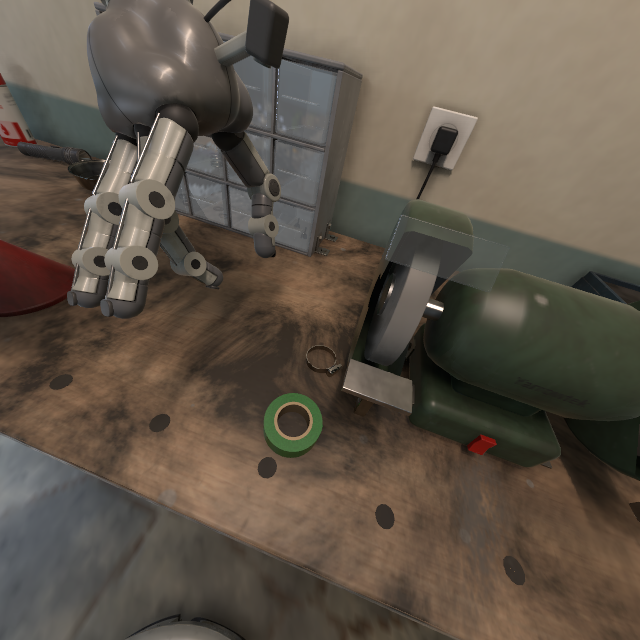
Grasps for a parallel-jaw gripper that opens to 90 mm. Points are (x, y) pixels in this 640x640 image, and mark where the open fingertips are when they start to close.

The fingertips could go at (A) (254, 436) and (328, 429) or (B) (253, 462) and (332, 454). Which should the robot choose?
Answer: A

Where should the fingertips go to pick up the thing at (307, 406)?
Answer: [[255, 417], [329, 435]]

